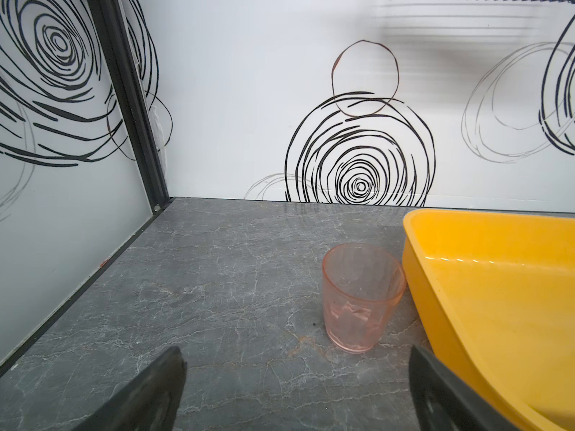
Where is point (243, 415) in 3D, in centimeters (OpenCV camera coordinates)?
(-3.5, 14.8, 18.9)

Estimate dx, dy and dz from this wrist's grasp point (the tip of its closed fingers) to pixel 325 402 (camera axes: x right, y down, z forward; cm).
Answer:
(2.9, 9.2, 10.2)

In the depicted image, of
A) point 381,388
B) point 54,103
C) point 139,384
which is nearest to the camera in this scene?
point 139,384

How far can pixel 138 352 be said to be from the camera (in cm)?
23.4

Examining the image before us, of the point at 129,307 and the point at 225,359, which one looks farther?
the point at 129,307

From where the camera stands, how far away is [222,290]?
29.7cm

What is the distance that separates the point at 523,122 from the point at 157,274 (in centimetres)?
67.2

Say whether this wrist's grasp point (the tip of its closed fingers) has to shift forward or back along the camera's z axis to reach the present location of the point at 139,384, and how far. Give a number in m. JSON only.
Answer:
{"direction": "back", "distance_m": 0.021}

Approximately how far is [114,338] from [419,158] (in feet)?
1.81

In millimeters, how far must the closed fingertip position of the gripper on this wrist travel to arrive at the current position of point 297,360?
152

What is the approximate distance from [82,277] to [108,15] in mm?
379

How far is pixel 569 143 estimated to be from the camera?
1.467 feet

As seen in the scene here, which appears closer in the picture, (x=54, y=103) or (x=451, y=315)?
(x=451, y=315)

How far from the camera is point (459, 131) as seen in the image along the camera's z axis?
45.8cm

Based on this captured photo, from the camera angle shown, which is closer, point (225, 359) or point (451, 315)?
point (451, 315)

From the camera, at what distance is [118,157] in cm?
43.8

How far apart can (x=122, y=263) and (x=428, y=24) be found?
0.58 metres

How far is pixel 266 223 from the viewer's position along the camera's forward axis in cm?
42.3

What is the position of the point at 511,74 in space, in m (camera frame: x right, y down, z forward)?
(0.393, -0.232, 0.410)

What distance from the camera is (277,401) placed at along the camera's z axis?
19.7cm

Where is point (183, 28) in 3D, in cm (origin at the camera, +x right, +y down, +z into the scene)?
(-17.8, -30.2, 42.7)

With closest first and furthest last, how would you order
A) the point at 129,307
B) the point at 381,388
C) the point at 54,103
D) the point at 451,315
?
the point at 451,315 → the point at 381,388 → the point at 129,307 → the point at 54,103

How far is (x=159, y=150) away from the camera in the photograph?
1.714 ft

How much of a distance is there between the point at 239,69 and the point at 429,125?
1.218ft

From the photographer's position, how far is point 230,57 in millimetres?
439

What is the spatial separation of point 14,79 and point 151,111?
21.5 cm

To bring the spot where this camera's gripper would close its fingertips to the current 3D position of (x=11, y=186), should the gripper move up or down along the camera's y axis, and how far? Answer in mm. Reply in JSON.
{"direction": "up", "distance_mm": 83}
